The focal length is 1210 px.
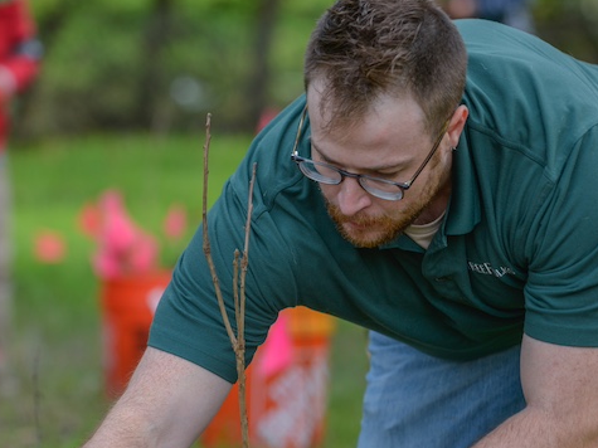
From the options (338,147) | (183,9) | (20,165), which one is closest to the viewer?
(338,147)

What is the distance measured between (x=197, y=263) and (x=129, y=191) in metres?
9.23

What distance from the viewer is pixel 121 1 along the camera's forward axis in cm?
1856

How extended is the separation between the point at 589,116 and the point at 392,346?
0.93 m

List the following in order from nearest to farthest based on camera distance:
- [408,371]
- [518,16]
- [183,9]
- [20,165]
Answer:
[408,371] → [518,16] → [20,165] → [183,9]

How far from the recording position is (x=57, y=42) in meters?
18.3

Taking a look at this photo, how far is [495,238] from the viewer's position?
237 cm

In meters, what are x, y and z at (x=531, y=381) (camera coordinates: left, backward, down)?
(-0.45, -2.31, 0.30)

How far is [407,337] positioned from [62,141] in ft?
49.5

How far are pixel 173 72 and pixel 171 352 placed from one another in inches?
631

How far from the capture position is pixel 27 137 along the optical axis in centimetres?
1863

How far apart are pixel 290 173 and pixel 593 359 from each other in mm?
704

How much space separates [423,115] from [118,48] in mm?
16349

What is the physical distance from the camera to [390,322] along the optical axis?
258cm

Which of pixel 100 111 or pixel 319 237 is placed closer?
pixel 319 237

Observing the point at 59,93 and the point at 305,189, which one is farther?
the point at 59,93

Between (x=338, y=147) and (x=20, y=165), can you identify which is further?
(x=20, y=165)

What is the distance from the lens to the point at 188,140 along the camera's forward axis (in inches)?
588

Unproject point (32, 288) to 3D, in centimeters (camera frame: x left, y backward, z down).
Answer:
(180, -814, 44)

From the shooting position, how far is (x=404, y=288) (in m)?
2.52

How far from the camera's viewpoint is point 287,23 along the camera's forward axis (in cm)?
1877

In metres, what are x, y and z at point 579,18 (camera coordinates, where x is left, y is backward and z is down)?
(-3.00, -12.98, -2.19)

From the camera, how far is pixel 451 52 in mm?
2260
